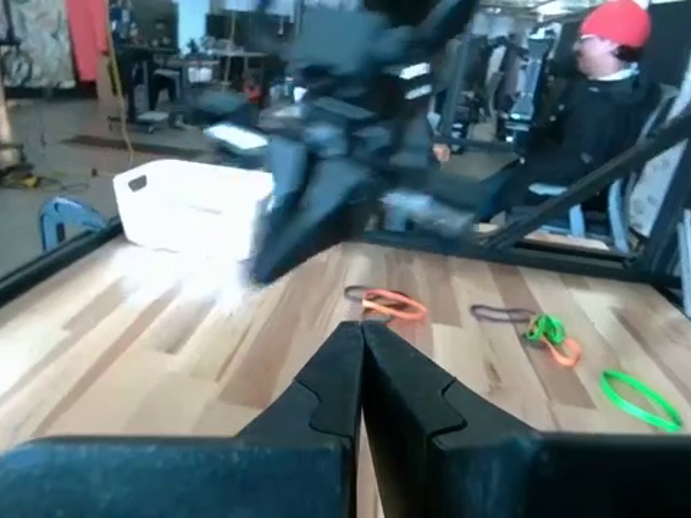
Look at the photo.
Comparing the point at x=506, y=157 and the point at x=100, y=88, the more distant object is the point at x=100, y=88.
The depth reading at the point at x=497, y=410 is 6.6 centimeters.
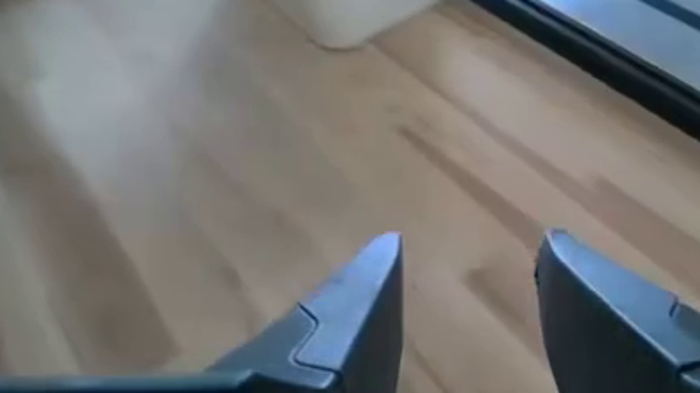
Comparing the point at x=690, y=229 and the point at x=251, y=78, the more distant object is the point at x=251, y=78.
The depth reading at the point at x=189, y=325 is 31.8 centimeters.
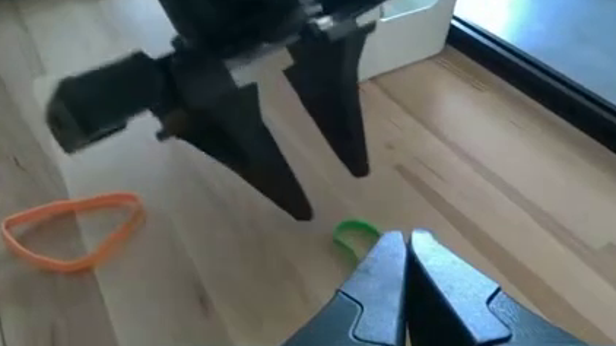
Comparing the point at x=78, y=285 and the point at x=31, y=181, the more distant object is the point at x=31, y=181.
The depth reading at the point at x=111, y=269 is 25.7 centimeters.
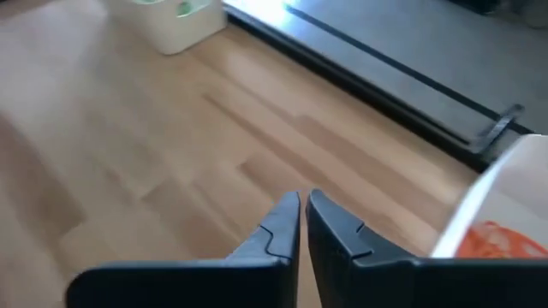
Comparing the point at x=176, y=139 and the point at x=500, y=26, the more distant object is the point at x=500, y=26.
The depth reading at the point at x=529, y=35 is 196.6 centimeters.
